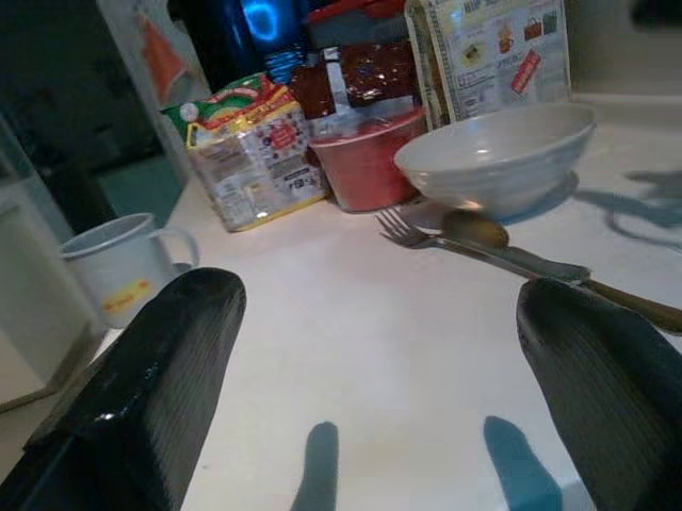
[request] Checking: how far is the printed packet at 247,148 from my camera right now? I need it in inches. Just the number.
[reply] 19.4
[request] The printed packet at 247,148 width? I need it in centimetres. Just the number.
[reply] 13.3
